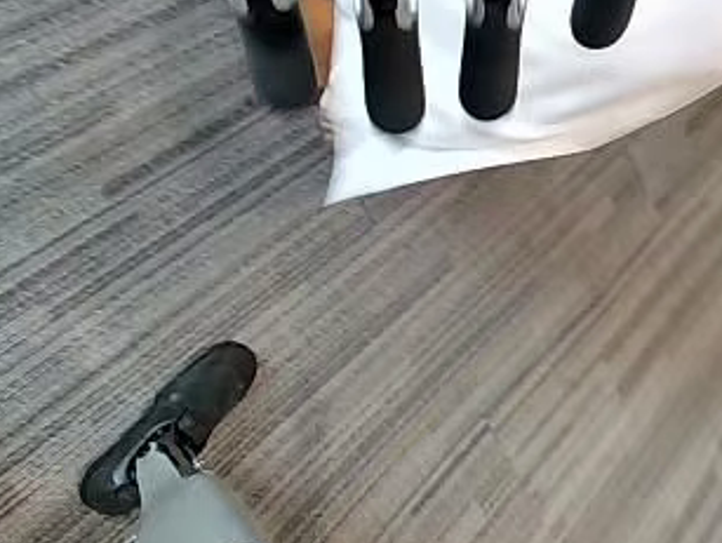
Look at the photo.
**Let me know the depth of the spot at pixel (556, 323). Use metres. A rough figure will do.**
1.11 m

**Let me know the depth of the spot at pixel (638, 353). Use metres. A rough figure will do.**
1.22 m

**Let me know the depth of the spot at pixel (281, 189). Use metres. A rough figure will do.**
0.85 m

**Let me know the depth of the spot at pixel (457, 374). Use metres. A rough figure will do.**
1.01 m

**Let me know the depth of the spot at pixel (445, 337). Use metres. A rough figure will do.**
1.00 m

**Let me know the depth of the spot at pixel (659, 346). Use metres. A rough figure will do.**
1.25 m

